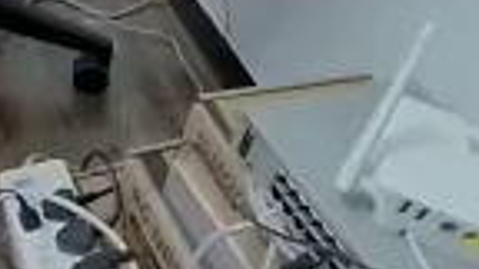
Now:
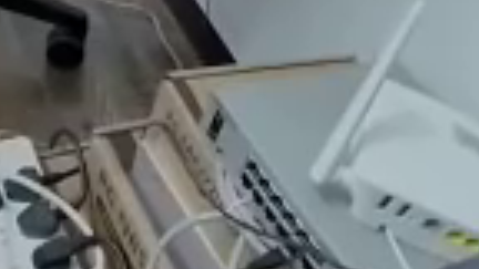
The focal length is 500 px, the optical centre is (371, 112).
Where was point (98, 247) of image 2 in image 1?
[132, 262]
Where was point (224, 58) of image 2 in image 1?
[243, 79]
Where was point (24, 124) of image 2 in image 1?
[55, 148]
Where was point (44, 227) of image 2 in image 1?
[81, 244]
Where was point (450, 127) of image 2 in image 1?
[464, 138]
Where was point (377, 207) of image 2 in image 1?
[398, 212]
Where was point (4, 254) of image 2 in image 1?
out of view
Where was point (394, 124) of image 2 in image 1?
[411, 136]
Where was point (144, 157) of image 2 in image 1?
[176, 175]
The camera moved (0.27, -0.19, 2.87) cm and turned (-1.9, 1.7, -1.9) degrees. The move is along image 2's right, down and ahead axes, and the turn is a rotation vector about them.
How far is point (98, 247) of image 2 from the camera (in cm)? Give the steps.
Same point in image 1: (132, 262)
Lens distortion: too large to triangulate
Depth by eye ~ 43.8 cm
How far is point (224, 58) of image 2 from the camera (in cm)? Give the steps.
Same point in image 1: (243, 79)
Lens distortion: small
Without the rotation = (243, 79) rotated by (1.9, -1.7, 1.9) degrees = (228, 57)
Disparity in x = 228 - 224 = 4 px, too small to triangulate
Depth by eye ~ 84.4 cm
